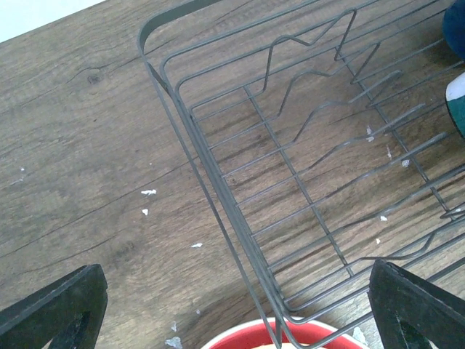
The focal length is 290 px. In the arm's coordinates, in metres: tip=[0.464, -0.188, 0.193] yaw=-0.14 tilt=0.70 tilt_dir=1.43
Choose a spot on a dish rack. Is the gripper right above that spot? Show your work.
Dish rack: pixel (310, 107)
Going straight down, the gripper lands at: (237, 263)
Gap right in the image: about 0.081 m
Gap up in the image: about 0.159 m
Image right, in the arm's axes = (cos(yaw), sin(yaw)) = (cos(-0.14), sin(-0.14)) = (0.990, -0.140)
Image up, in the arm's axes = (-sin(yaw), cos(yaw)) = (0.140, 0.990)
Move = gap right * image right + gap up * image up = 0.081 * (0.990, -0.140) + 0.159 * (0.140, 0.990) = (0.102, 0.146) m
Goal = tip + move = (0.464, -0.188) + (0.102, 0.146) = (0.566, -0.042) m
Length of the move = sqrt(0.102^2 + 0.146^2) = 0.178 m
Lined up (within 0.02 m)? 0.178 >= 0.02, so no
